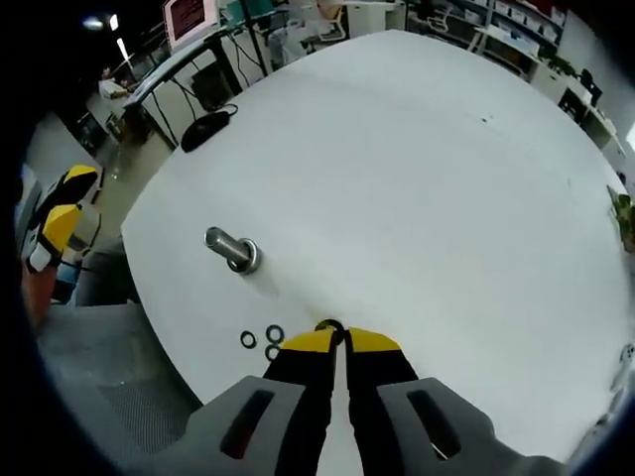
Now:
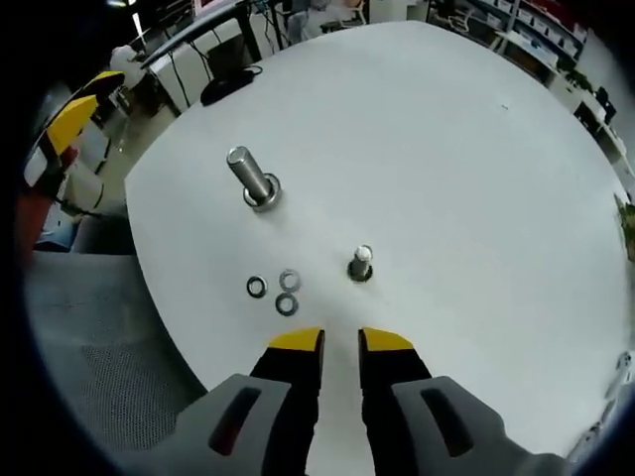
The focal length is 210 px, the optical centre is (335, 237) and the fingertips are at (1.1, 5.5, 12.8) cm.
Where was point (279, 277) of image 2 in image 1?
[266, 332]
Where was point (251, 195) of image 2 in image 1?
[233, 261]
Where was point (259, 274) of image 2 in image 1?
[249, 330]
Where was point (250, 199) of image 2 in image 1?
[233, 264]
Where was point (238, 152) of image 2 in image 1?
[214, 233]
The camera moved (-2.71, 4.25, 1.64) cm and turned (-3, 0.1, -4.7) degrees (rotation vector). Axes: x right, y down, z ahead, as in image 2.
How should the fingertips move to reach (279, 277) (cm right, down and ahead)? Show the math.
Match in image 1: (266, 332)
Lens distortion: too large to triangulate
Estimated depth ≈ 16.9 cm
Right of the camera ≈ -4.7 cm
Down from the camera ≈ 3.4 cm
Offset = (right, down, depth) - fingertips = (-4.7, 3.4, 16.9) - (1.1, 5.5, 12.8) = (-5.8, -2.1, 4.1) cm
Between the fingers? no
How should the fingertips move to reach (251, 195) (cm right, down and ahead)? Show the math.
Match in image 1: (233, 261)
Lens distortion: too large to triangulate
Estimated depth ≈ 17.5 cm
Right of the camera ≈ -7.5 cm
Down from the camera ≈ -3.7 cm
Offset = (right, down, depth) - fingertips = (-7.5, -3.7, 17.5) - (1.1, 5.5, 12.8) = (-8.6, -9.2, 4.7) cm
Between the fingers? no
